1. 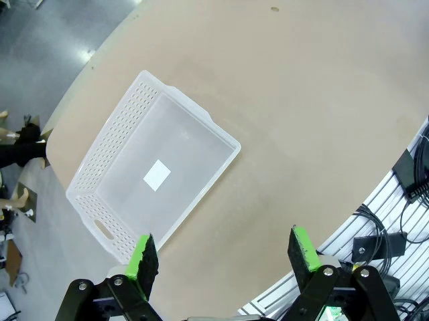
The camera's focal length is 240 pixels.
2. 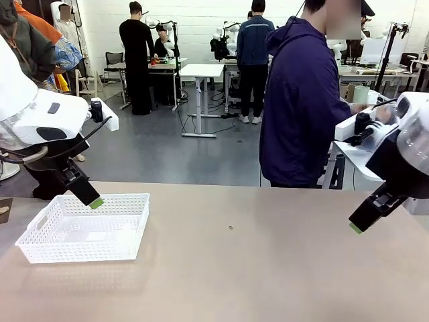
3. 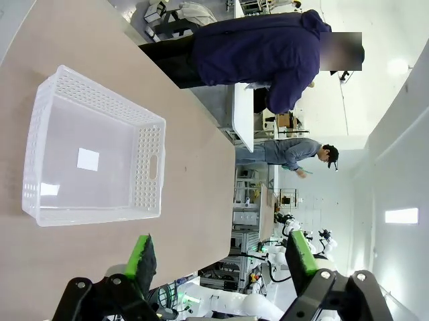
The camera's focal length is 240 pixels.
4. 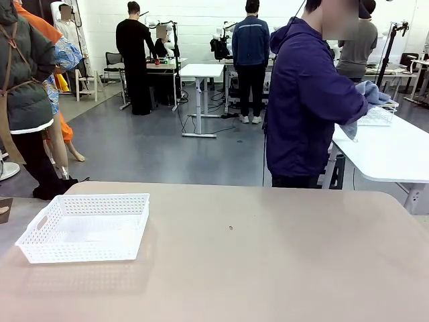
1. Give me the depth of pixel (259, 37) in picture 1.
About 421 millimeters.
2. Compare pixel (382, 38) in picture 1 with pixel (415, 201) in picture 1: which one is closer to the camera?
That would be pixel (382, 38) in picture 1.
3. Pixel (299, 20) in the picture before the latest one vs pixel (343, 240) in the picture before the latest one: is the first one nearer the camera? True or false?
true
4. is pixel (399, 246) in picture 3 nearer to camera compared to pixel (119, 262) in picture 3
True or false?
false
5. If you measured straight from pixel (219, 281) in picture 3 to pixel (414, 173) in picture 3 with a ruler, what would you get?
It's about 2993 millimeters.
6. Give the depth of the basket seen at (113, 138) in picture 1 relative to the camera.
It's 427 millimeters away.
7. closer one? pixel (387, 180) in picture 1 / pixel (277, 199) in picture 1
Pixel (277, 199) in picture 1 is the nearer one.
